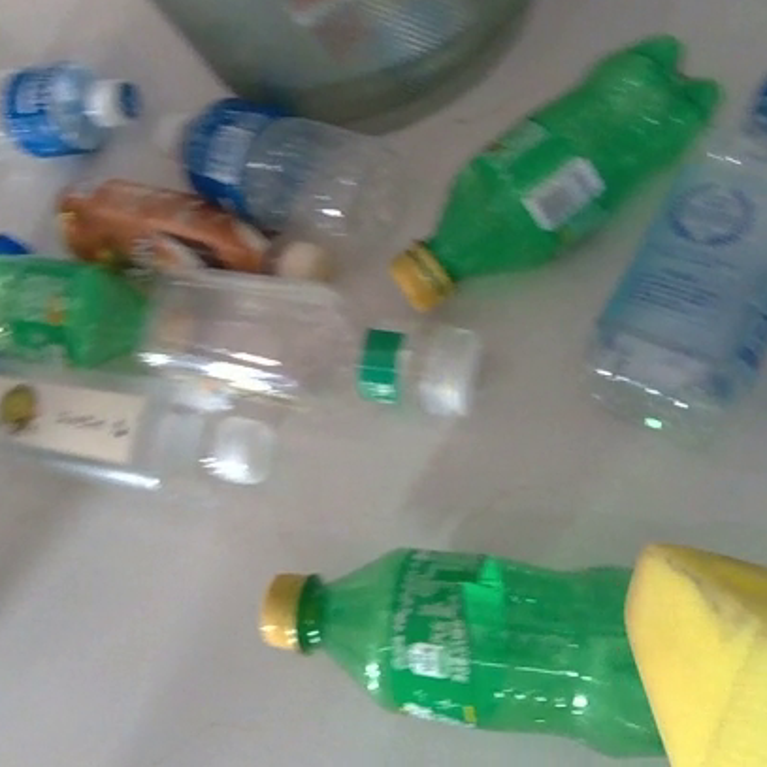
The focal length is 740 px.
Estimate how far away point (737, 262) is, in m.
0.272
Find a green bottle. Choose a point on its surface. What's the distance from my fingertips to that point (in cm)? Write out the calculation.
Where the fingertips would meet: pixel (295, 579), depth ≈ 9.4 cm
Green bottle: pixel (470, 639), depth ≈ 25.5 cm
Ahead = object depth - fingertip depth = 25.5 - 9.4 = 16.1 cm
Right of the fingertips ≈ 6.3 cm
Down from the fingertips ≈ 7.9 cm
Straight-line distance = √(ahead² + right² + down²) = √(16.1² + 6.3² + 7.9²) = 19.0 cm
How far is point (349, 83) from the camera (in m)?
0.399
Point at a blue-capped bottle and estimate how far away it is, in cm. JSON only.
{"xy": [692, 315], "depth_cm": 27.3}
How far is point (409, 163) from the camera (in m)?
0.423
